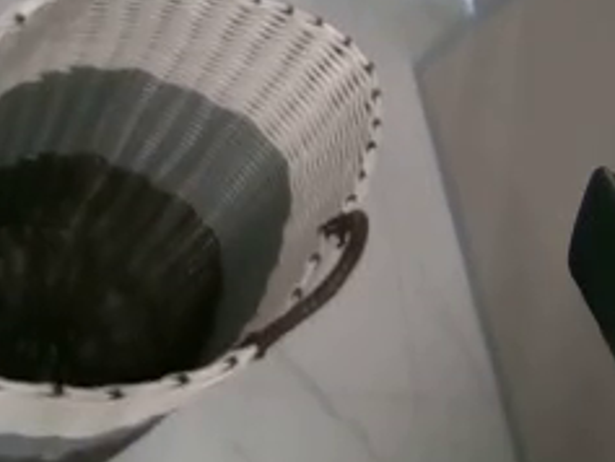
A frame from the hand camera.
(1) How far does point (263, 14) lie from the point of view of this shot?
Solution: 789mm.
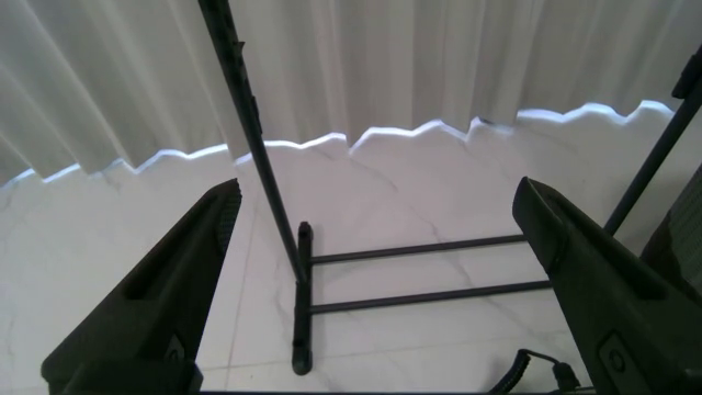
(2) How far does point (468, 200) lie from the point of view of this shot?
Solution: 1071mm.
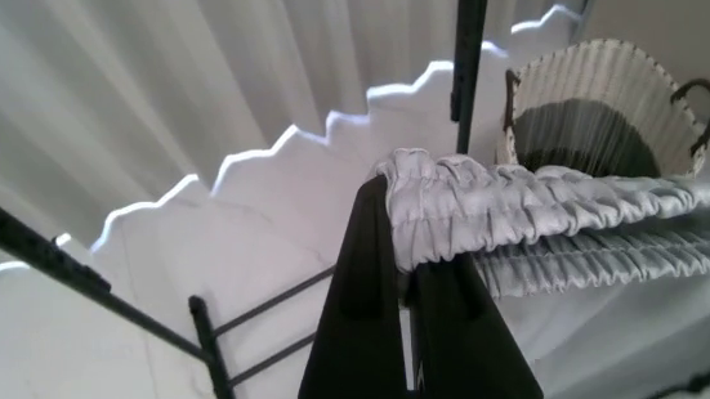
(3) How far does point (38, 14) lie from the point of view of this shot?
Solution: 910mm.
